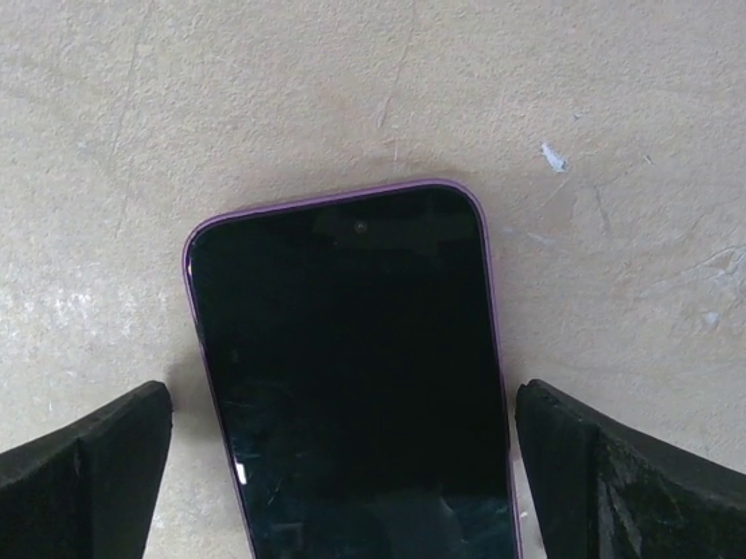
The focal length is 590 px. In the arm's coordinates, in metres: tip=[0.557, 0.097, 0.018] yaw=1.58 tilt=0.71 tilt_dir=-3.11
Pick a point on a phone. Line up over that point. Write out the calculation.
Phone: pixel (340, 294)
Going straight down, the gripper lands at: (343, 391)
Error right in the image ≈ -0.001 m
Error up in the image ≈ 0.026 m
Image right, in the arm's axes = (cos(yaw), sin(yaw)) = (cos(1.58), sin(1.58)) = (-0.009, 1.000)
Image up, in the arm's axes = (-sin(yaw), cos(yaw)) = (-1.000, -0.009)
Move = error right · image right + error up · image up = -0.001 · (-0.009, 1.000) + 0.026 · (-1.000, -0.009) = (-0.026, -0.001) m
New position = tip + move = (0.557, 0.097) + (-0.026, -0.001) = (0.531, 0.096) m
Distance to move = √((-0.026)² + (-0.001)²) = 0.026 m
Already lined up (within 0.02 m)? 0.026 ≥ 0.02, so no
